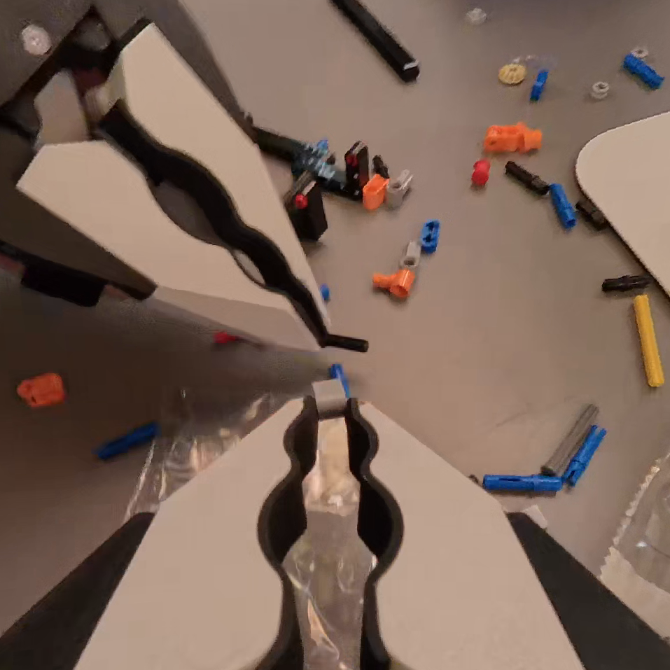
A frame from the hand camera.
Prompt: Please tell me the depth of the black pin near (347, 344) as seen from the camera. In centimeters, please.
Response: ~21.0 cm

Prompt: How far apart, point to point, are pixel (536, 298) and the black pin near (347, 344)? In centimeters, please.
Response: ~7.9 cm

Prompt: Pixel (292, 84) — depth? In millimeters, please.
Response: ~339 mm

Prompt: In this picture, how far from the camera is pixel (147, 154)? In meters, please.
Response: ~0.181 m

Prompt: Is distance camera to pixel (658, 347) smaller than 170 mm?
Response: no

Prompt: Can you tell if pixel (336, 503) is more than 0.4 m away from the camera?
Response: no

